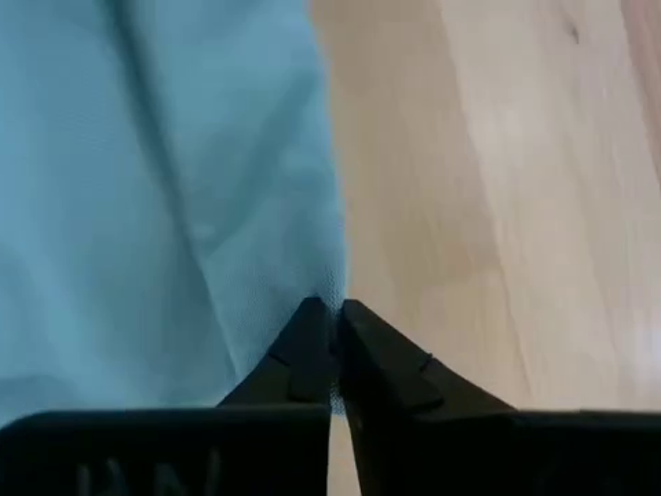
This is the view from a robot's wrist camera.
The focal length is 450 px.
> If you stretched a string from the surface at (x=353, y=314) straight to the surface at (x=517, y=287), how long would it be? No need to be exact.
11 centimetres.
> Could you check if the surface at (x=7, y=332) is closer to the camera than 6 centimetres?
No.
> Would the surface at (x=416, y=141) be farther from the viewpoint than the surface at (x=353, y=314)?
Yes.
> Give me the depth of the surface at (x=521, y=199). No need to be exact.
18 centimetres.
> From the camera's point of view, is the surface at (x=160, y=327) or the surface at (x=517, y=287) farther away?
The surface at (x=517, y=287).
> How far away does the surface at (x=322, y=365) sit from the point where this was shot? No need to be exact.
7 centimetres.
> Estimate, in the real 3D scene, the distance from the surface at (x=322, y=365) to the surface at (x=416, y=141). No need to be exact.
12 centimetres.
> Between the surface at (x=521, y=199) and the surface at (x=7, y=332), how far is it? No need to be exact.
18 centimetres.
